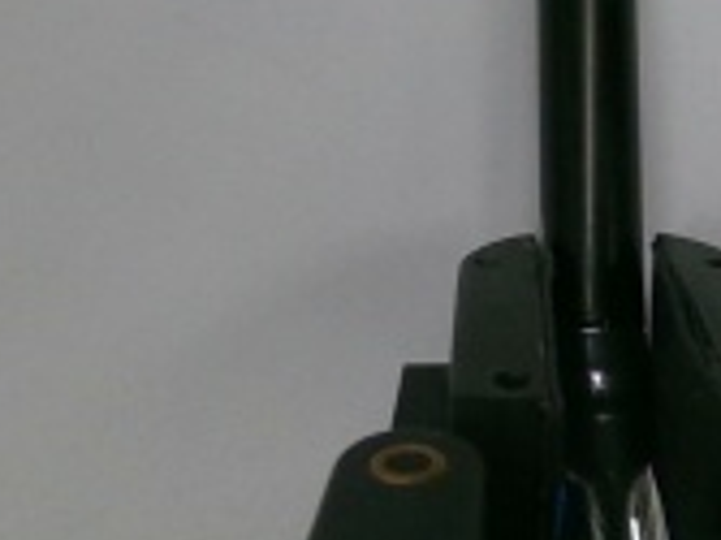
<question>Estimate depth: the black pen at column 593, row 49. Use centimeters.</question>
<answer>9.0</answer>
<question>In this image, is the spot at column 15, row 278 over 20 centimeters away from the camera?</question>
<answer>No</answer>
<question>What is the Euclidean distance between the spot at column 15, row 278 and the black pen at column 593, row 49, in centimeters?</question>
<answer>8.0</answer>
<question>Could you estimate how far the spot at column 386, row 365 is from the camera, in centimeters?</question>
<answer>11.8</answer>
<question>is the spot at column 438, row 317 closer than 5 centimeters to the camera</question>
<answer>No</answer>
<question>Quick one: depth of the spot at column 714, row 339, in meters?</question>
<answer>0.075</answer>
